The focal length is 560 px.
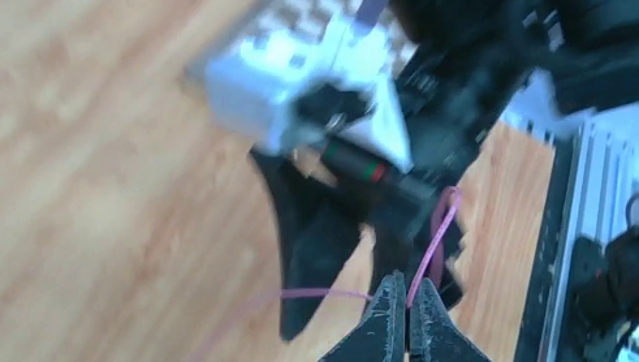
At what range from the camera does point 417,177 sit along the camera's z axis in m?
0.25

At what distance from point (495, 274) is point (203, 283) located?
12.44 inches

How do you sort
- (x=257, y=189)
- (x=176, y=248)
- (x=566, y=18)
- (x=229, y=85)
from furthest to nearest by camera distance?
(x=257, y=189) → (x=176, y=248) → (x=566, y=18) → (x=229, y=85)

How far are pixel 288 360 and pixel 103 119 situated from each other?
0.30 meters

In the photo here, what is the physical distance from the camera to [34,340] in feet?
1.55

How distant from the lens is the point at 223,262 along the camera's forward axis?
0.55m

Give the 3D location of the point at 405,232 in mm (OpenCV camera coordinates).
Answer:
(37, 22, 235)

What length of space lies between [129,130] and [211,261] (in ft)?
0.53

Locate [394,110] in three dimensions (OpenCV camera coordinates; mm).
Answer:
(35, -32, 257)

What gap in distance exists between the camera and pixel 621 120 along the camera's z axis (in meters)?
0.78

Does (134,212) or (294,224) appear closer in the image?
(294,224)

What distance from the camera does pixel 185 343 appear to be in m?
0.50

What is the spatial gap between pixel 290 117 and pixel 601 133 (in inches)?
29.03

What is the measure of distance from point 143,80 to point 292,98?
47.8 cm

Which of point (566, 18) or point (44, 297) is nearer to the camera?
point (566, 18)

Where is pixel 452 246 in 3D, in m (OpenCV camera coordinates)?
(0.068, 0.033, 0.279)

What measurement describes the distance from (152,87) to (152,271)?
211 millimetres

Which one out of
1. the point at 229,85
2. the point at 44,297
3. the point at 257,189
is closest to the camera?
the point at 229,85

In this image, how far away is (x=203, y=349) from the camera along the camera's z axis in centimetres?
49.8

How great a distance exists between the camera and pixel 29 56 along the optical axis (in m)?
0.62

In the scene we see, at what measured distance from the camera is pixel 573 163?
75.8 centimetres

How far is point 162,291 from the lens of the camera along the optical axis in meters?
0.52

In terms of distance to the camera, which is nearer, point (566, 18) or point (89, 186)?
point (566, 18)
